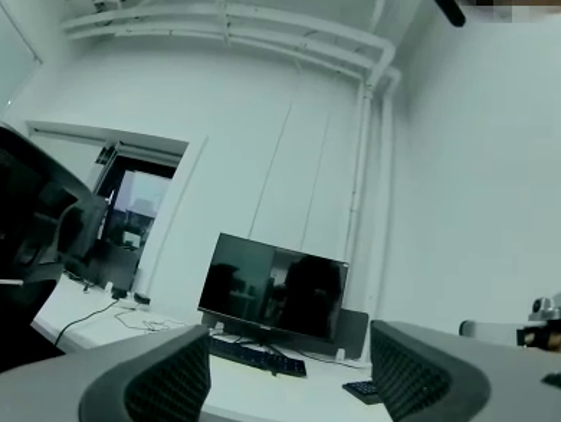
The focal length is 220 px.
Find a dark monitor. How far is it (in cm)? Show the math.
Location: (271, 288)
Endpoints: (209, 273), (339, 304)
Size in pixels = √((339 − 209)² + (304 − 273)²) = 134 px
True size ≈ 59.4 cm
Depth = focal length × true size ÷ size in pixels = 220 × 59.4 ÷ 134 = 97.5 cm
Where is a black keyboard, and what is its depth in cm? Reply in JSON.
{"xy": [261, 359], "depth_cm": 70.2}
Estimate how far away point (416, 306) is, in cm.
109.7
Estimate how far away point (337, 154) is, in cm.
144.8
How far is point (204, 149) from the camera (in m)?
1.319
